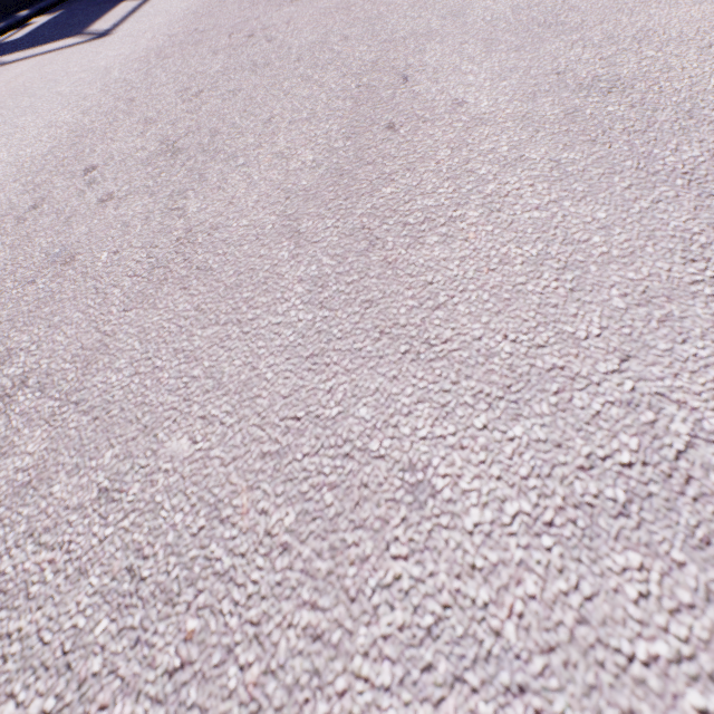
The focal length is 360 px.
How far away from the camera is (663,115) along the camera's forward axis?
84 centimetres

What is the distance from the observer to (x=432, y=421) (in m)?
0.52

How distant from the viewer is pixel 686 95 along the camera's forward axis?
0.87m

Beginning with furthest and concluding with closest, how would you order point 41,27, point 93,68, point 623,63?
point 41,27
point 93,68
point 623,63

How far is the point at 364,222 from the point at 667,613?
2.59 feet

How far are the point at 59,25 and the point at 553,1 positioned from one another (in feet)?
14.9

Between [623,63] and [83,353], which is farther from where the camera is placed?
[623,63]

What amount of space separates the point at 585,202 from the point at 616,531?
625mm

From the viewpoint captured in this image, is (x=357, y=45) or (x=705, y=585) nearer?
(x=705, y=585)

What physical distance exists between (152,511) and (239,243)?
1.98ft

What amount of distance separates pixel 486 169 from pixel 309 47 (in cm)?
134

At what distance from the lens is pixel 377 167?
0.94 meters

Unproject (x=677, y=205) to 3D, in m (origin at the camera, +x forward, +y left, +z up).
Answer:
(0.67, -0.60, 0.28)

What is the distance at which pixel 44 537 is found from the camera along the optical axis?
53cm

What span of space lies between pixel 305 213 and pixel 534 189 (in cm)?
53

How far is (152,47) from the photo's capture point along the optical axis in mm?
2199

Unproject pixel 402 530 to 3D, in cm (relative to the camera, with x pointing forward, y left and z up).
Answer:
(45, -6, -22)

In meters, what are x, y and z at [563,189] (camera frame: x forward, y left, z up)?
(0.76, -0.44, 0.36)

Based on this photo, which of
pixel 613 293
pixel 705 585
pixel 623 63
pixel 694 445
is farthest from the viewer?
pixel 623 63

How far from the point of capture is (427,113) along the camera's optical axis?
1062mm

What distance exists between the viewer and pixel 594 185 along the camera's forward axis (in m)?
0.75

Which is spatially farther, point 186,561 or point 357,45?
point 357,45

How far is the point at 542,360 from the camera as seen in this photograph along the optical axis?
0.54 m
